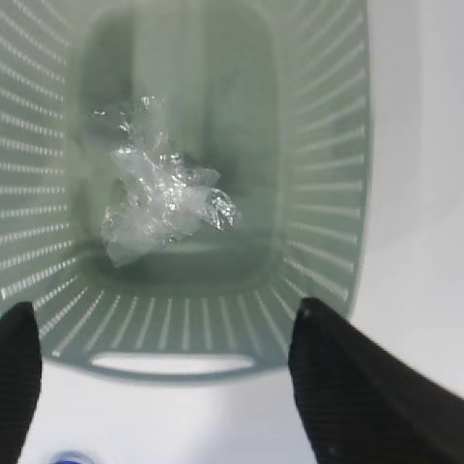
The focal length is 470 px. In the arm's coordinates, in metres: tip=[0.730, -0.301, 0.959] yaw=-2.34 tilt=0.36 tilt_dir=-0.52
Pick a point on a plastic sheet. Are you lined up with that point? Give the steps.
Plastic sheet: pixel (160, 203)
Going straight down, the gripper lands at: (182, 234)
Error right in the picture ≈ -0.012 m
Error up in the picture ≈ 0.019 m
Picture right, in the arm's axes = (cos(yaw), sin(yaw)) = (cos(-2.34), sin(-2.34)) = (-0.696, -0.718)
Picture up, in the arm's axes = (-sin(yaw), cos(yaw)) = (0.718, -0.696)
Move = error right · picture right + error up · picture up = -0.012 · (-0.696, -0.718) + 0.019 · (0.718, -0.696) = (0.022, -0.005) m
New position = tip + move = (0.730, -0.301) + (0.022, -0.005) = (0.752, -0.306) m
Distance to move = √(0.022² + (-0.005)²) = 0.023 m
Lined up (within 0.02 m)? 0.023 ≥ 0.02, so no
